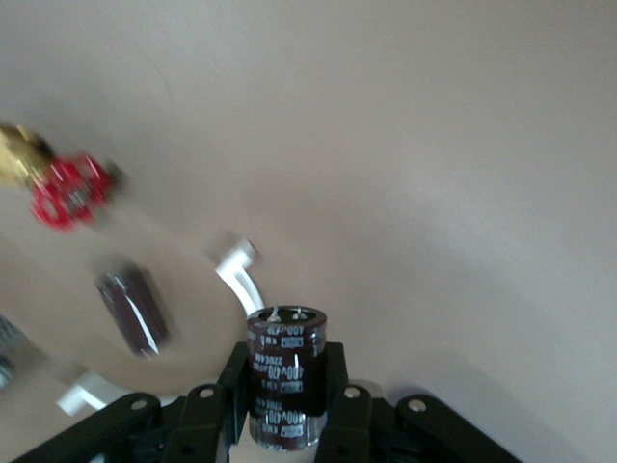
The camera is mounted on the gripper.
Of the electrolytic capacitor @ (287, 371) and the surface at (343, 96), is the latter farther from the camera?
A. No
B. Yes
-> B. Yes
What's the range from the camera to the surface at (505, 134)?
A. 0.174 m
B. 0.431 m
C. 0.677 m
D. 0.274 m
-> D. 0.274 m
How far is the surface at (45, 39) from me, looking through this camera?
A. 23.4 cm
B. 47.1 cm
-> A. 23.4 cm
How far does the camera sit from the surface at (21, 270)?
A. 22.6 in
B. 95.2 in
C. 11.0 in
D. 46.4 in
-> C. 11.0 in
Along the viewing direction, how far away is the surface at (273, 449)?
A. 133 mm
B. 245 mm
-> A. 133 mm
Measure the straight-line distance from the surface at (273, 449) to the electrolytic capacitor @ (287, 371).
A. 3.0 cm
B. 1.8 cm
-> A. 3.0 cm
